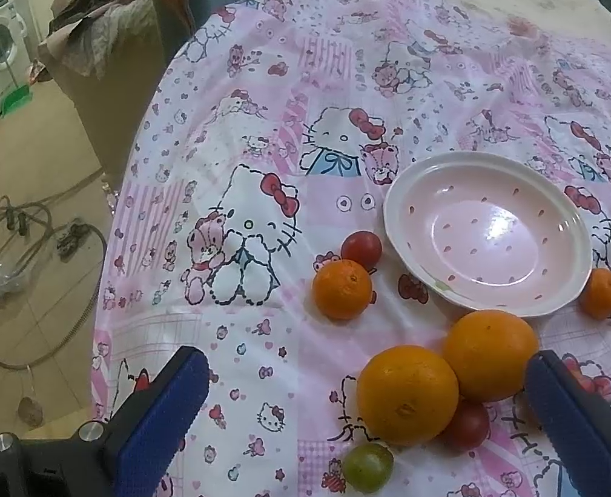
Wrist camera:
<question>What is the depth value of the empty plate near (487, 238)?
Options: 15.2 cm | 139.7 cm | 31.9 cm | 66.7 cm</question>
<answer>31.9 cm</answer>
<question>Could you work out the distance between the empty plate near (487, 238) and the pink bedsheet near (254, 401)?
Options: 24.9 cm | 36.6 cm</question>
<answer>24.9 cm</answer>
<question>Distance from the point at (551, 30) to the point at (172, 261)?
Options: 151.9 cm | 103.7 cm</question>
<answer>103.7 cm</answer>
<question>What's the camera's distance to the point at (531, 460)?
Options: 59.3 cm | 18.1 cm | 32.8 cm | 10.0 cm</question>
<answer>18.1 cm</answer>
<question>how far away is the pink bedsheet near (254, 401) from the camera in this shot
Options: 47.2 cm | 10.3 cm | 4.8 cm | 22.0 cm</question>
<answer>22.0 cm</answer>
